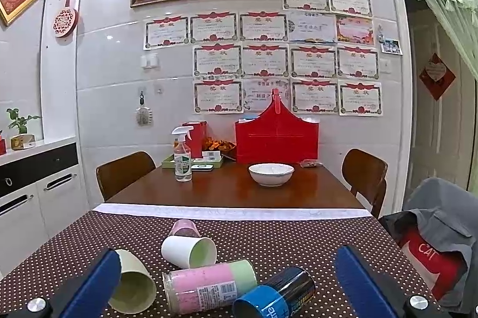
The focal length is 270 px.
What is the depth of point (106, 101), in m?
1.549
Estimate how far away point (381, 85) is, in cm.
132.9
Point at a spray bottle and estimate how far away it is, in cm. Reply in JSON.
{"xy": [182, 160], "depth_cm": 104.7}
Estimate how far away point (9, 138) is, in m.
1.235
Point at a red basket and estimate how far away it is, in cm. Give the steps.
Position in the image: (276, 139)
Edges: (235, 126), (318, 126)
Span in pixels = 318 - 235 = 83 px
True span ≈ 41.9 cm
Distance from the camera = focal length · true span / span in pixels = 270 · 41.9 / 83 = 136.3 cm
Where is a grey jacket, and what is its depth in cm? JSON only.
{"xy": [451, 239], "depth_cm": 51.9}
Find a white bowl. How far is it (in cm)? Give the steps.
Position in the image: (270, 174)
Edges: (250, 175), (291, 175)
Span in pixels = 291 - 250 = 41 px
True span ≈ 15.0 cm
Distance from the camera = focal length · true span / span in pixels = 270 · 15.0 / 41 = 98.8 cm
